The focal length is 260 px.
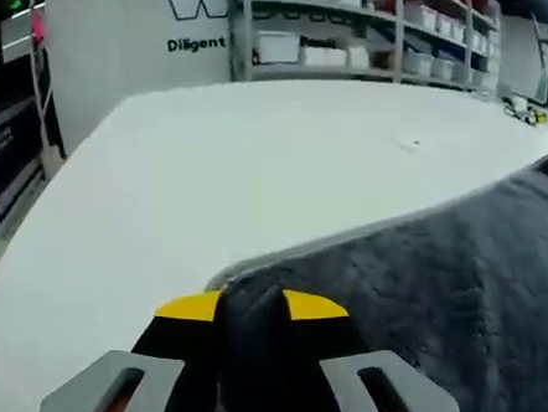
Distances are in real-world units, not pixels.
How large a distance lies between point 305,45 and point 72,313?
109.77 inches

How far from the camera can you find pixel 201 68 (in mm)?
2074

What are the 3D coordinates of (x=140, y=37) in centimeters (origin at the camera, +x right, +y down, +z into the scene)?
(-111.6, -141.8, 169.3)

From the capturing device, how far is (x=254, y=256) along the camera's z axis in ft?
0.517

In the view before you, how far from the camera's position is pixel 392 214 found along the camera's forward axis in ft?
0.634

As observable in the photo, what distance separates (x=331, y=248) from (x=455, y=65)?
12.742 feet

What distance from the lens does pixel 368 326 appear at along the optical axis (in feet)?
0.360

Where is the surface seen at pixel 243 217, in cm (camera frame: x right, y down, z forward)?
(-2.2, 0.9, 18.9)

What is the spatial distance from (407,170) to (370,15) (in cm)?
232.1

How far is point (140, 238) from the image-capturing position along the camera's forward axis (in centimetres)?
16.3

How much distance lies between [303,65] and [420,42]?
2.219 meters

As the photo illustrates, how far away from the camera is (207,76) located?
2.130 metres

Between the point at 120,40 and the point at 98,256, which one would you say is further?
the point at 120,40

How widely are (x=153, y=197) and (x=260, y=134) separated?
0.179 metres

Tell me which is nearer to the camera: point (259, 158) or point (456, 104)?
point (259, 158)

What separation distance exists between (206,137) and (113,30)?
7.089 ft

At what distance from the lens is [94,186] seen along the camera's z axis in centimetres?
21.8

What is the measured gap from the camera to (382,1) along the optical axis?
2.206 metres

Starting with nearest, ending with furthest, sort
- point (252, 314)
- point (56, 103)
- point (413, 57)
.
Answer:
point (252, 314)
point (56, 103)
point (413, 57)

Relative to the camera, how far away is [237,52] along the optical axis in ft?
6.629

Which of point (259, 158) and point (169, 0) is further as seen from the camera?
point (169, 0)

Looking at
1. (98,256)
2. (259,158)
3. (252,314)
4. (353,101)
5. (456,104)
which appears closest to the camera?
(252,314)

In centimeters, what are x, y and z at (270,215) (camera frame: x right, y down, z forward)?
(-0.2, 0.7, 19.2)
